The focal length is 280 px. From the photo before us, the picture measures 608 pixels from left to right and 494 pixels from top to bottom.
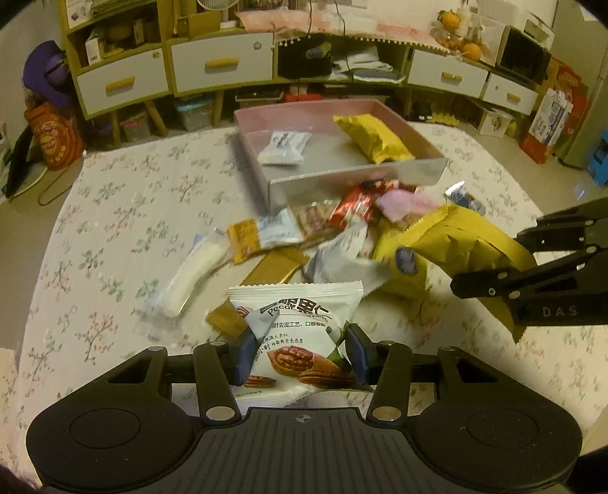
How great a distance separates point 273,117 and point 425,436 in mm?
454

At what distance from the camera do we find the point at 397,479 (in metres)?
0.04

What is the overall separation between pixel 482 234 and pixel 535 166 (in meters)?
1.65

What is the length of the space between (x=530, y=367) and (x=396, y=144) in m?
0.33

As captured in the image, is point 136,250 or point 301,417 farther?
point 136,250

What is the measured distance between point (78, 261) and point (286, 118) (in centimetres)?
37.0

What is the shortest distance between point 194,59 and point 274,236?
2.993 ft

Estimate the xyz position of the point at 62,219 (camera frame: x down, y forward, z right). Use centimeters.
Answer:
(-6.4, 29.9, -35.5)

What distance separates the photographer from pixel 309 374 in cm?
12.0

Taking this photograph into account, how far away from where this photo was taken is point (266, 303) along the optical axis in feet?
0.47

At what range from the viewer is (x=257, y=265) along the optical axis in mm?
265

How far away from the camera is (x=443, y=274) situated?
27.6 centimetres

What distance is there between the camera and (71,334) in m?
0.21

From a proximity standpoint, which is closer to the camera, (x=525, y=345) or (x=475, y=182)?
(x=525, y=345)

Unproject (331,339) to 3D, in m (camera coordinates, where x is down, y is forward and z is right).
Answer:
(0.035, 0.125, 0.012)

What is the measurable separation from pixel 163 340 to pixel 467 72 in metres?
1.48

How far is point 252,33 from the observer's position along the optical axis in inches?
28.74

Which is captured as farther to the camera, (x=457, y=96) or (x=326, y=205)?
(x=457, y=96)

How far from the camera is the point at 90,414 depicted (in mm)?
47

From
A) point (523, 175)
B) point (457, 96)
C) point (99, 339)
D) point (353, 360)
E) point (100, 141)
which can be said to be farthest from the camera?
point (457, 96)

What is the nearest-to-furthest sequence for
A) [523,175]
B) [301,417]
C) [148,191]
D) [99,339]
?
[301,417] → [99,339] → [148,191] → [523,175]

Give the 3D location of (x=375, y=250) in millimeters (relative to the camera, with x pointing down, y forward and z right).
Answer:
(-11, 266, 67)

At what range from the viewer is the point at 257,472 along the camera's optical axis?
0.04 meters
